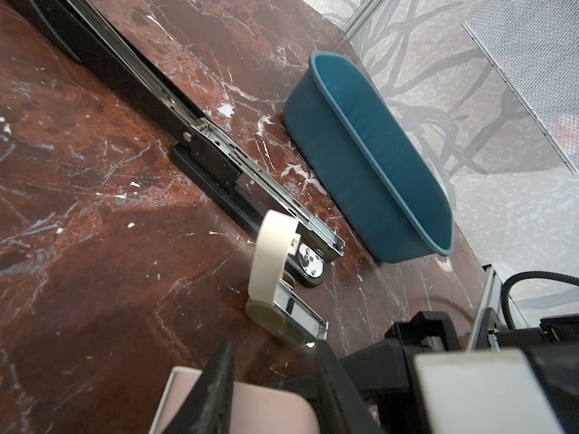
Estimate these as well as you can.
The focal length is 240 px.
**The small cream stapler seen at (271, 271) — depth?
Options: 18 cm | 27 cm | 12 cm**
12 cm

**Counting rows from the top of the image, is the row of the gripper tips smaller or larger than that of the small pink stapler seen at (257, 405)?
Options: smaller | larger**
smaller

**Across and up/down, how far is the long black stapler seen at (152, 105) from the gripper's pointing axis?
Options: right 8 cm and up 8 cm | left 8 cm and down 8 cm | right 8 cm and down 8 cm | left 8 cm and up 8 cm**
left 8 cm and up 8 cm

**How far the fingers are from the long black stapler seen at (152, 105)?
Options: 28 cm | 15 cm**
15 cm

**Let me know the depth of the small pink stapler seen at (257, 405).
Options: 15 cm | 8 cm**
8 cm

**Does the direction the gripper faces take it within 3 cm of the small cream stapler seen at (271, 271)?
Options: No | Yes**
Yes

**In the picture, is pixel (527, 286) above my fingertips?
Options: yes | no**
yes

